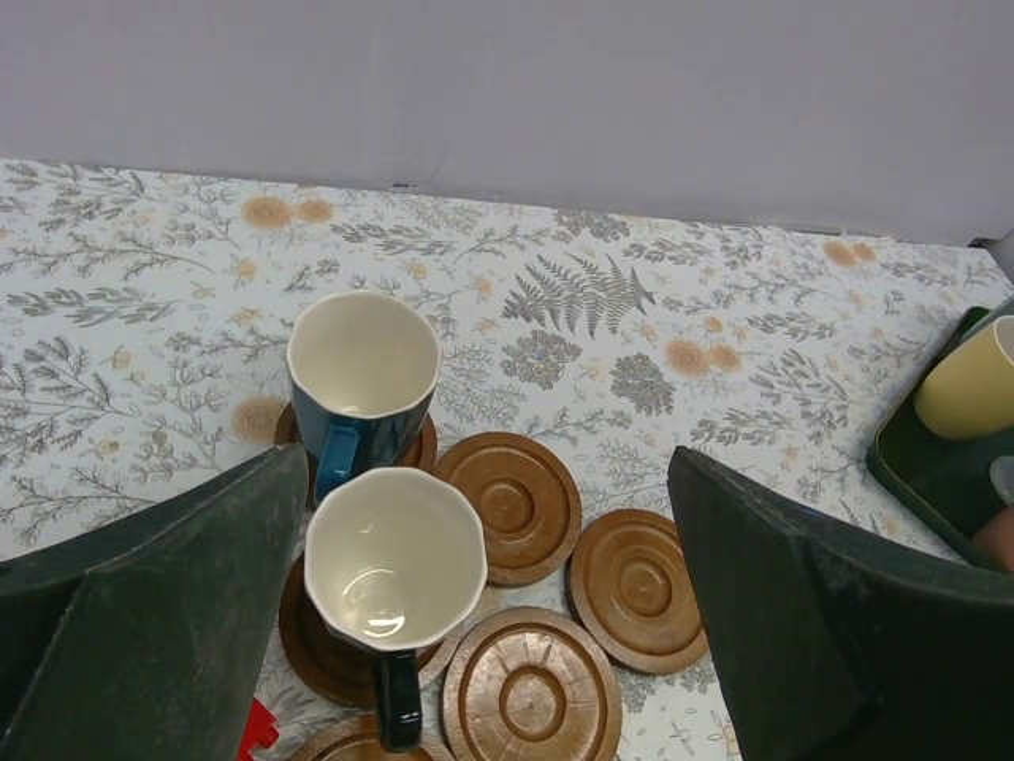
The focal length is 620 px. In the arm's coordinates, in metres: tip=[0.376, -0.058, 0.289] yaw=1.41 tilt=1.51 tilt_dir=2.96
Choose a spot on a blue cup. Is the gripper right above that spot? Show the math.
Blue cup: pixel (360, 352)
Going straight down, the gripper lands at: (401, 633)
Error right in the image ≈ -0.038 m
Error up in the image ≈ 0.160 m
Image right, in the arm's axes = (cos(yaw), sin(yaw)) = (cos(1.41), sin(1.41)) = (0.160, 0.987)
Image up, in the arm's axes = (-sin(yaw), cos(yaw)) = (-0.987, 0.160)
Move = error right * image right + error up * image up = -0.038 * (0.160, 0.987) + 0.160 * (-0.987, 0.160) = (-0.164, -0.012) m
Target = tip + move = (0.376, -0.058) + (-0.164, -0.012) = (0.212, -0.070) m
Length of the move = sqrt((-0.164)^2 + (-0.012)^2) = 0.164 m
Lined up (within 0.02 m)? 0.164 >= 0.02, so no
